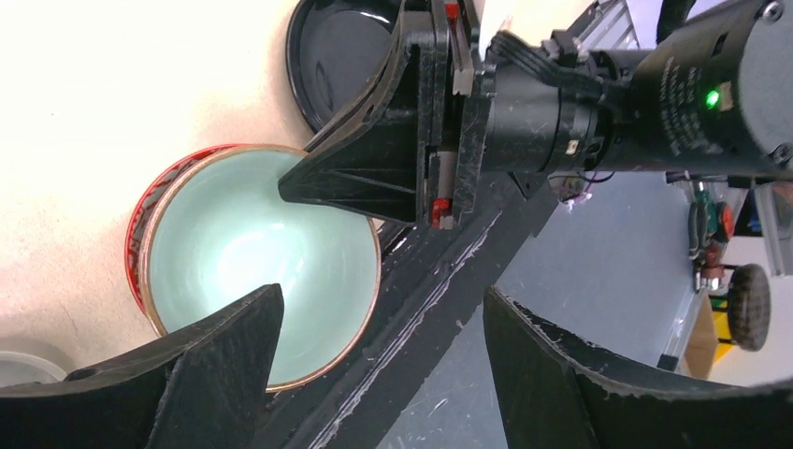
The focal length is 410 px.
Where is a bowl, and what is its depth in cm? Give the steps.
Pixel: (232, 240)
Edge pixels: (156, 204), (371, 315)
Apparent size = √((371 - 156)² + (315 - 204)²) = 242 px
Physical size ≈ 11.9 cm
Depth = focal length · physical size / apparent size = 410 · 11.9 / 242 = 20.2 cm
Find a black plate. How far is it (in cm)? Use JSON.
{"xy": [339, 30], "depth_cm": 31.4}
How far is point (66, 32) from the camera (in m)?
0.22
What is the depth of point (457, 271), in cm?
38.9
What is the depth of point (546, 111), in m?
0.17
